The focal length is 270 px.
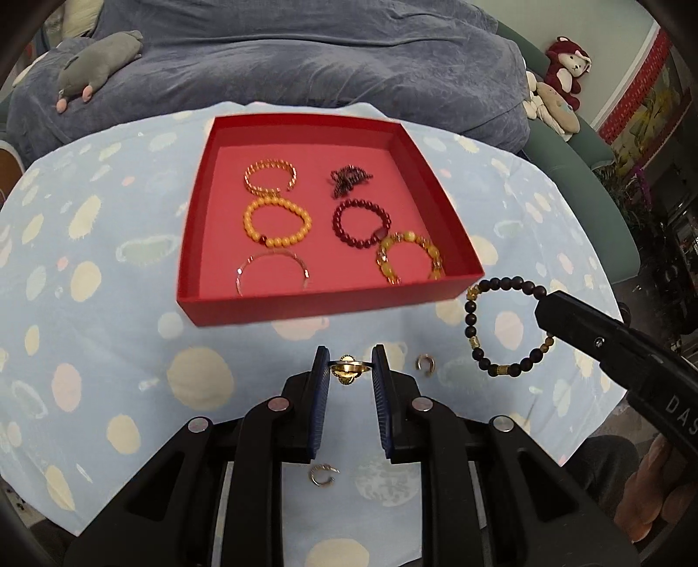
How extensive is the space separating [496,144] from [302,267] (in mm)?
1143

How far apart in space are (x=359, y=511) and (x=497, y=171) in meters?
0.552

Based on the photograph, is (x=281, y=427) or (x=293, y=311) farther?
(x=293, y=311)

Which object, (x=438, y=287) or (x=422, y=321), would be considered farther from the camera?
(x=422, y=321)

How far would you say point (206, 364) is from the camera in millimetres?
176

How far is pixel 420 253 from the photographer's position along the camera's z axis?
27.3cm

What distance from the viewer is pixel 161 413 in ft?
0.483

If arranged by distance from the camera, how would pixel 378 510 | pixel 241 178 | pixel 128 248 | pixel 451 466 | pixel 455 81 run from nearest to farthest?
pixel 451 466 < pixel 378 510 < pixel 128 248 < pixel 241 178 < pixel 455 81

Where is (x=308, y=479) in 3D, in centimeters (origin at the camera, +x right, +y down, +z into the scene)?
(-3.0, 14.2, 15.4)

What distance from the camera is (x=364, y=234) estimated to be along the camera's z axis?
26.8 cm

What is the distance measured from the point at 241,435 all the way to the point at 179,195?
0.274 meters

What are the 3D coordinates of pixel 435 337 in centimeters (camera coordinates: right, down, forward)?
(7.8, 5.0, 23.3)

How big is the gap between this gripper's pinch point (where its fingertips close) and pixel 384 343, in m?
0.095

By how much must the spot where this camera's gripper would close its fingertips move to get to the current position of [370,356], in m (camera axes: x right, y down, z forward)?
(0.017, 0.025, 0.080)

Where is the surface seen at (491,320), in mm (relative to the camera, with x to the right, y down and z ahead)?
(152, 40, 258)

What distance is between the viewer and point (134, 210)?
0.712ft

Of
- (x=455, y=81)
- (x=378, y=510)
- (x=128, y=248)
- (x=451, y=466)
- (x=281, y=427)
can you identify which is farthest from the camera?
(x=455, y=81)

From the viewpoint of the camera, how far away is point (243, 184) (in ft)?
0.865

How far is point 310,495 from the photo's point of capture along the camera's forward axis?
148mm

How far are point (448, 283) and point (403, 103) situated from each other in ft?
2.706

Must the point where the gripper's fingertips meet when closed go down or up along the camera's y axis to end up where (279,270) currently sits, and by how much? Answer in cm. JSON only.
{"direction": "up", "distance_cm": 4.6}

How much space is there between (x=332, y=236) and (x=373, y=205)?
0.064 meters

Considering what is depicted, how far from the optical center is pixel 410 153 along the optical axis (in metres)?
0.303

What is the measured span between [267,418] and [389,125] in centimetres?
36.2

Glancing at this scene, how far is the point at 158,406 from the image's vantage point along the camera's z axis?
0.489ft

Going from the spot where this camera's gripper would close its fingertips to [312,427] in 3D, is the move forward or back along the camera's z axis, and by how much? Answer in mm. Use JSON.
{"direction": "back", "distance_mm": 57}

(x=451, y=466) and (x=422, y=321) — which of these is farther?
(x=422, y=321)
